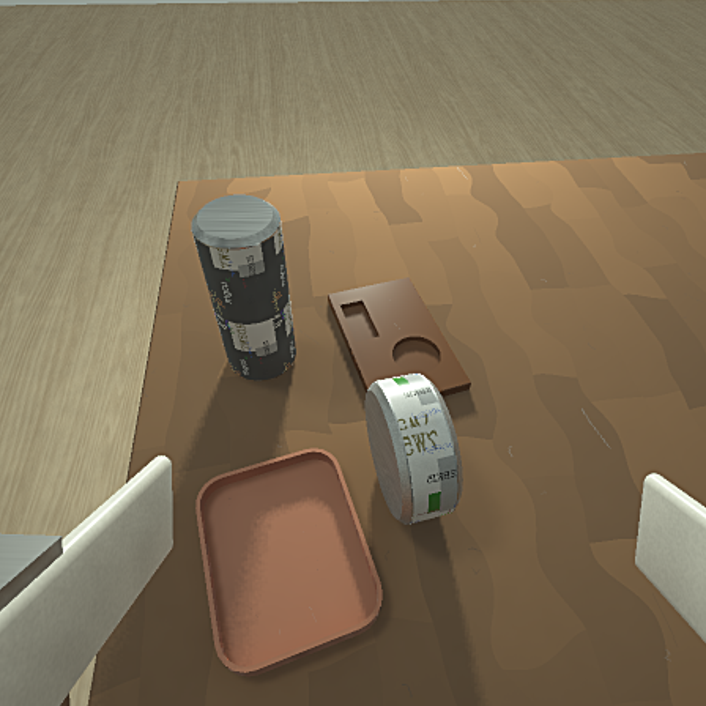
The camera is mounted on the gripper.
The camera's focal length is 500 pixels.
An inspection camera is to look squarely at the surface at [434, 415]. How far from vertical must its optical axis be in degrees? 9
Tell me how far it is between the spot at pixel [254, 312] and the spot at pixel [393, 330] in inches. 5.1
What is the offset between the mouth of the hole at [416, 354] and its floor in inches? 0.2
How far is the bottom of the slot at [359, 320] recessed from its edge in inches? 0.2
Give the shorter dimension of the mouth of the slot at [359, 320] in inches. 0.8
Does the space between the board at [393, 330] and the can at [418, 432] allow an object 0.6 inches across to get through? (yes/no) yes
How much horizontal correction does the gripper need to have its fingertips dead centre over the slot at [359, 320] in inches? 9.7
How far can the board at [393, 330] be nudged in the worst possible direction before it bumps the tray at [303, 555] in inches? 1.9
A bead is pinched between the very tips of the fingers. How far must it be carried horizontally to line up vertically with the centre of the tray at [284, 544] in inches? 3.1
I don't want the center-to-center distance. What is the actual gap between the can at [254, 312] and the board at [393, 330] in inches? 1.6
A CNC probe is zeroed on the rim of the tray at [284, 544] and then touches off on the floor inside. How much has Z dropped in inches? 0.4
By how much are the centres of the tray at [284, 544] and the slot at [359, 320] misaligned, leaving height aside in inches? 7.5
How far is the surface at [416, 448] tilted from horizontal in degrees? 30
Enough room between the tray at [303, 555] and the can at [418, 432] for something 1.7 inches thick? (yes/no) no
